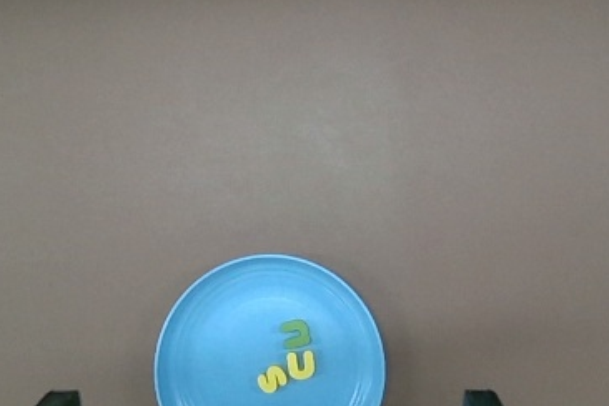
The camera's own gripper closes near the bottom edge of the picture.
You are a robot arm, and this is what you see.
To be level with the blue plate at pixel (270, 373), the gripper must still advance 39.0 cm.
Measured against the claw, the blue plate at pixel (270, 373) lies left.
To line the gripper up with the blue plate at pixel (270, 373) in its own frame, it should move 3.0 cm left and 16.0 cm down.
